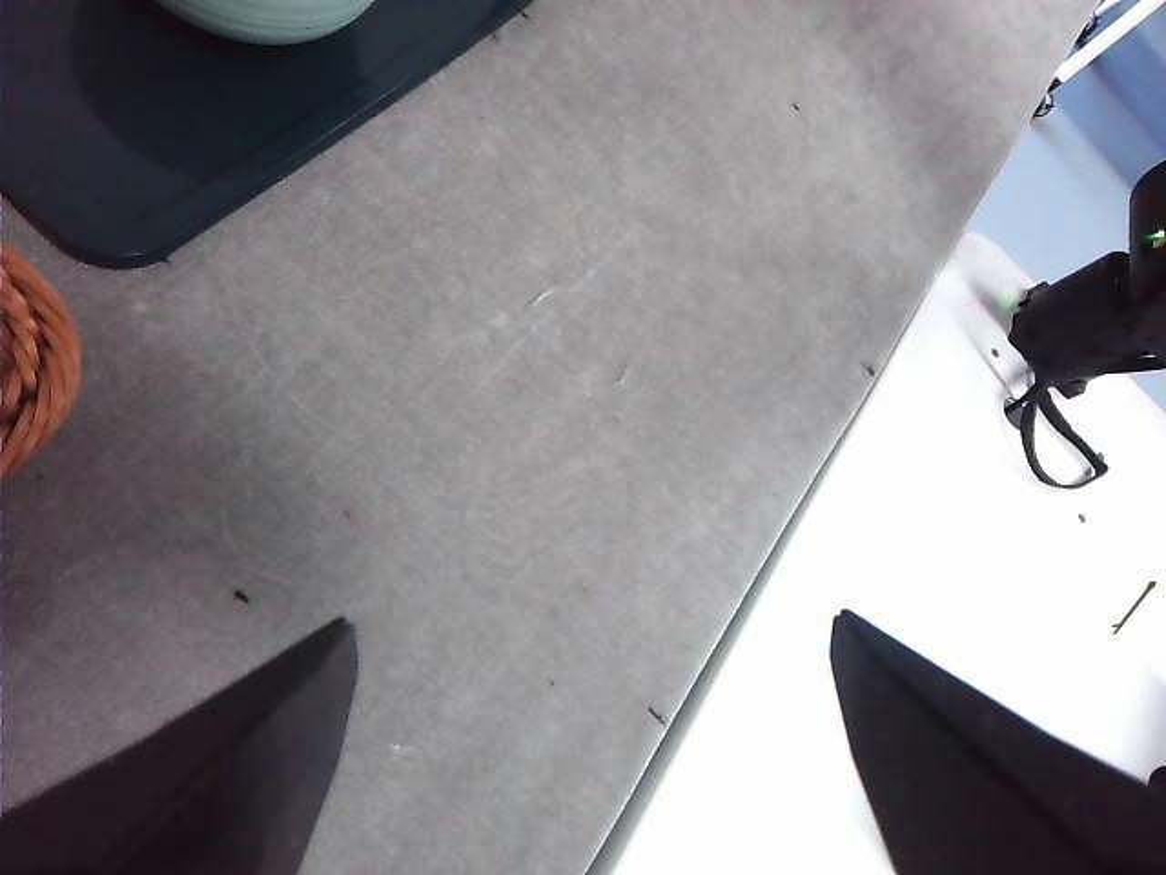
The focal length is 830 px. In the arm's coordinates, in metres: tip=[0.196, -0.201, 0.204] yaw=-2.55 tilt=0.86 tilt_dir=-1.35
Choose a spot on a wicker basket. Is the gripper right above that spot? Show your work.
Wicker basket: pixel (39, 329)
Spot straight below the gripper: (393, 737)
Error right in the image ≈ -0.113 m
Error up in the image ≈ 0.092 m
Image right, in the arm's axes = (cos(yaw), sin(yaw)) = (cos(-2.55), sin(-2.55)) = (-0.830, -0.558)
Image up, in the arm's axes = (-sin(yaw), cos(yaw)) = (0.558, -0.830)
Move = error right × image right + error up × image up = -0.113 × (-0.830, -0.558) + 0.092 × (0.558, -0.830) = (0.145, -0.013) m
Goal = tip + move = (0.196, -0.201) + (0.145, -0.013) = (0.341, -0.214) m
Distance to move = √(0.145² + (-0.013)²) = 0.146 m
Lined up (within 0.02 m)? 0.146 ≥ 0.02, so no
